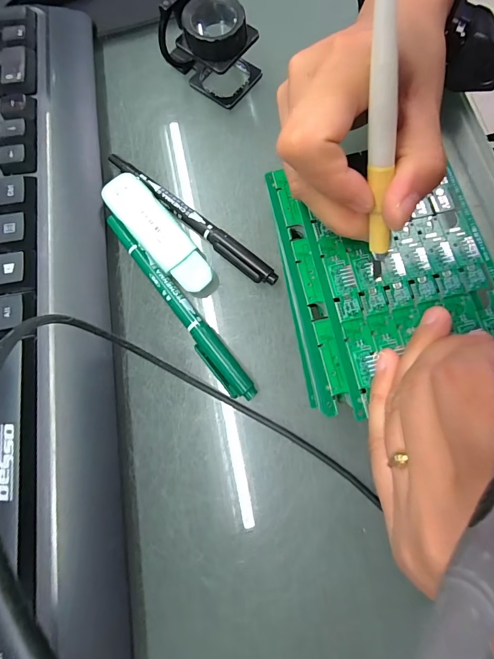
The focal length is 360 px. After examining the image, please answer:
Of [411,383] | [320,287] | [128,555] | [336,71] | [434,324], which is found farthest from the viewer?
[128,555]

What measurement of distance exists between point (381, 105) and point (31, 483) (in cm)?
22.2

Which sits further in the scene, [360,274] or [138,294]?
[138,294]

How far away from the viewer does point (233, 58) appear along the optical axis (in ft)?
0.645

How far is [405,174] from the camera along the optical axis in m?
0.127

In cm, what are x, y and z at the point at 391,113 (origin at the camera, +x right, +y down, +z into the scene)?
(5.3, -7.9, 11.3)

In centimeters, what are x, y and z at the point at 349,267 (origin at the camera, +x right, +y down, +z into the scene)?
(5.3, -3.4, 17.8)

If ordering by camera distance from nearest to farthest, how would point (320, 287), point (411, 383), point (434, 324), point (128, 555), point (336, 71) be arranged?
point (336, 71), point (411, 383), point (434, 324), point (320, 287), point (128, 555)

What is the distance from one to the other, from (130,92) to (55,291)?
0.158 metres

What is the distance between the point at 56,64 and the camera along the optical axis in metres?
0.235

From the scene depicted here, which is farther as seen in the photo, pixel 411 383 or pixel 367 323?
pixel 367 323

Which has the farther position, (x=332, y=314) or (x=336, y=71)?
(x=332, y=314)

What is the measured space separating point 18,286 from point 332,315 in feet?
0.548

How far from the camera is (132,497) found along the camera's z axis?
0.218 m

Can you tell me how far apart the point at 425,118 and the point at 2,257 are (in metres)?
0.224

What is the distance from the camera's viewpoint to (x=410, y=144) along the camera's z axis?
5.07 inches

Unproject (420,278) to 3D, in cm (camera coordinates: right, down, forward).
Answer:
(8.8, -2.8, 17.3)

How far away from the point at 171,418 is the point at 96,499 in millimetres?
50

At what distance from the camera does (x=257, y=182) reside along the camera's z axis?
226mm

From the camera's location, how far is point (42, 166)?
0.221 metres

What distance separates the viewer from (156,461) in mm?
216

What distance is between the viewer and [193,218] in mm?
217

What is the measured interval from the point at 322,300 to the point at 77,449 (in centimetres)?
14.5
